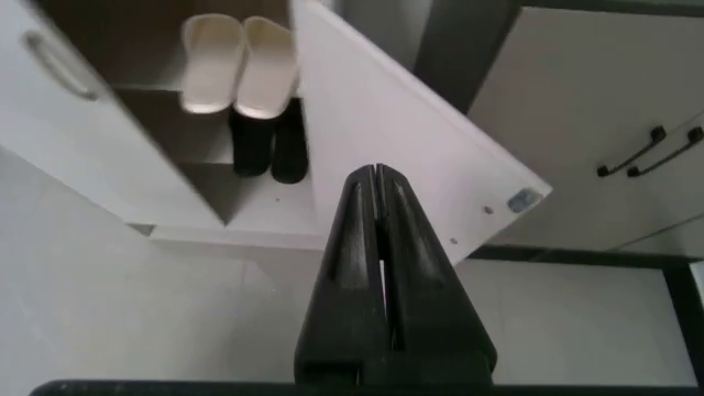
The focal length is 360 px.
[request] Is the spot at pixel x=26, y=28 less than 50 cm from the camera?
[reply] yes
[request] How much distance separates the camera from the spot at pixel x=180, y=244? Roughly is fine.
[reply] approx. 105 cm
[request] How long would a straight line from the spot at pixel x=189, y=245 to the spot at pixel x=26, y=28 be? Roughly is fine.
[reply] approx. 78 cm
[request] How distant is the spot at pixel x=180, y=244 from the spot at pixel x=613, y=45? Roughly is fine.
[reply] approx. 107 cm
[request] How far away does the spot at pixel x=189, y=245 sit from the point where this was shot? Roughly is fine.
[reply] approx. 105 cm
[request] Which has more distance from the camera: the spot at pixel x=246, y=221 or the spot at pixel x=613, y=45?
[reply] the spot at pixel x=246, y=221
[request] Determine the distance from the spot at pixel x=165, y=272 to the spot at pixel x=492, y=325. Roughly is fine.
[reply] approx. 93 cm
